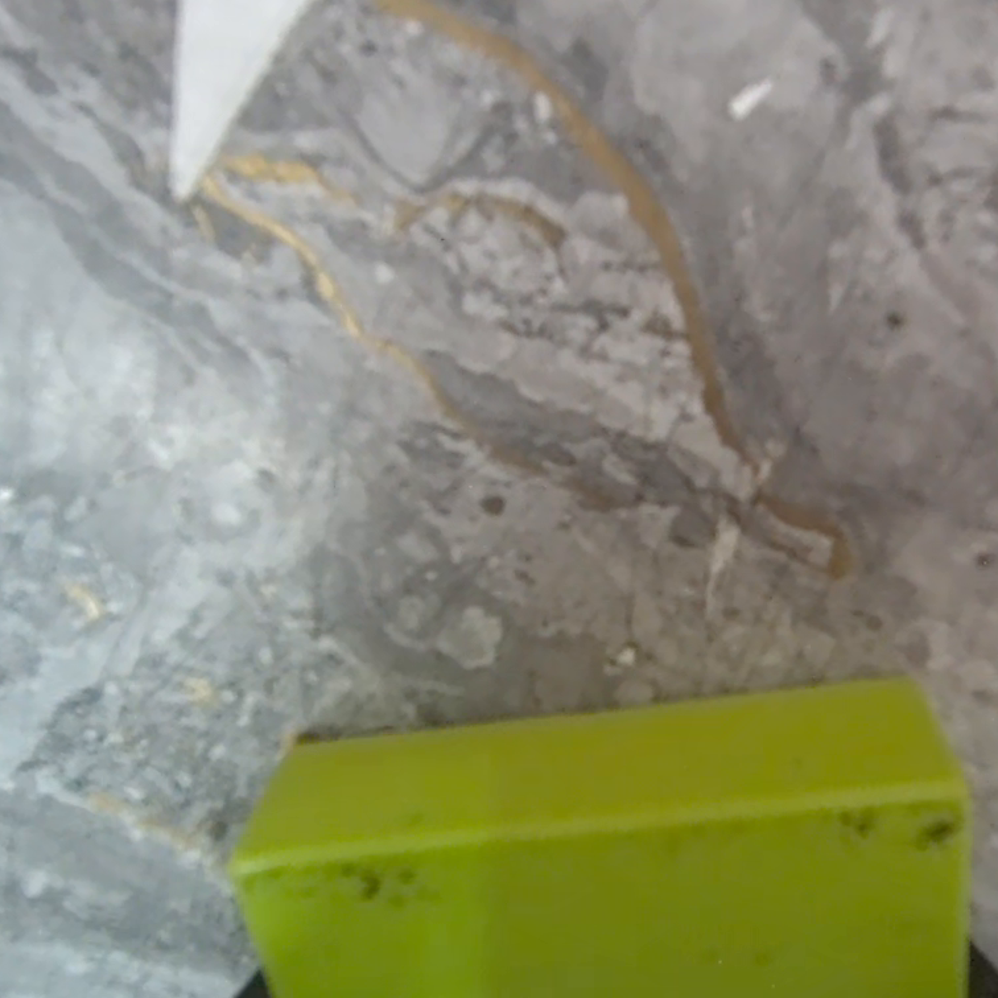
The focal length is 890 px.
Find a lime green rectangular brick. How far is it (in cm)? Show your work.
Pixel: (656, 895)
Opposite edges: (249, 925), (967, 866)
Apparent span = √((967 - 249)² + (925 - 866)²) = 720 px
Actual span ≈ 5.9 cm
Distance = focal length · actual span / apparent span = 890 · 5.9 / 720 = 7.3 cm
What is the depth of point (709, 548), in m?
0.079
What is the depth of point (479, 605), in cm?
8.1
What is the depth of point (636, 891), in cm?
7.2
